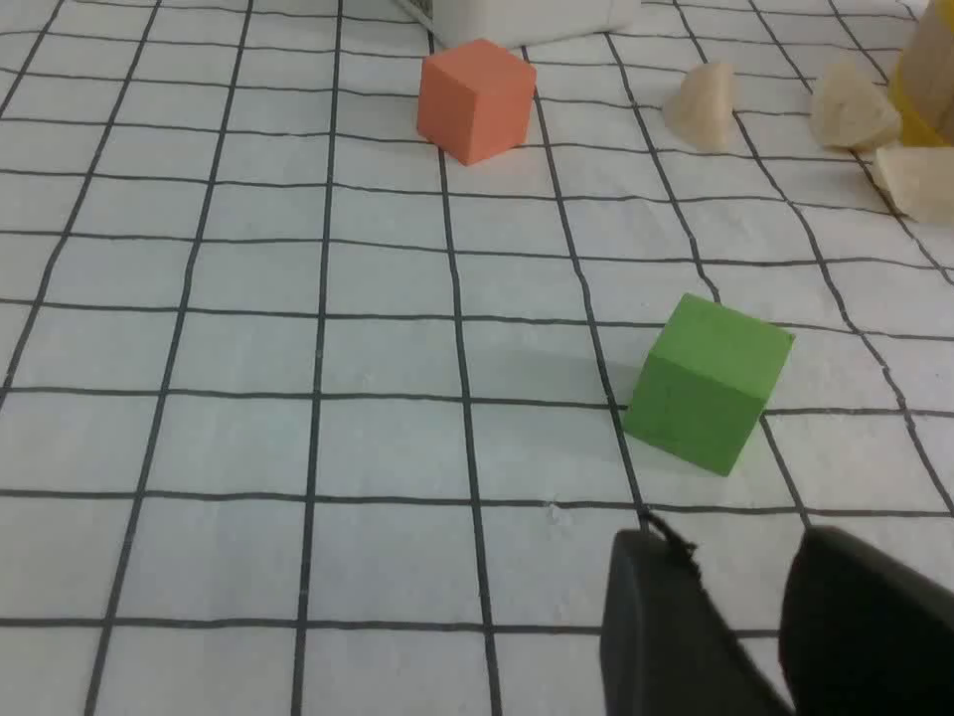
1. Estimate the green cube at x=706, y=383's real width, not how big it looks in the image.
Just about 3.5 centimeters.
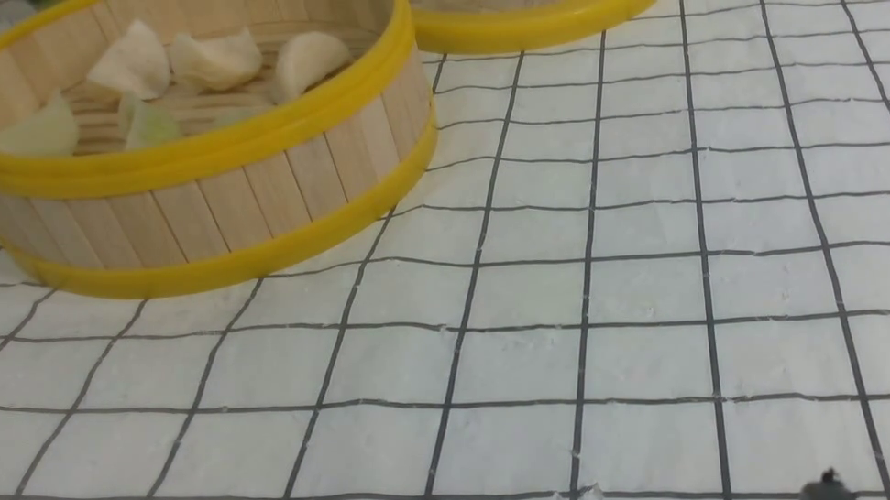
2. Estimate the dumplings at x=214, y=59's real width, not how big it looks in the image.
Just about 2.7 centimeters.
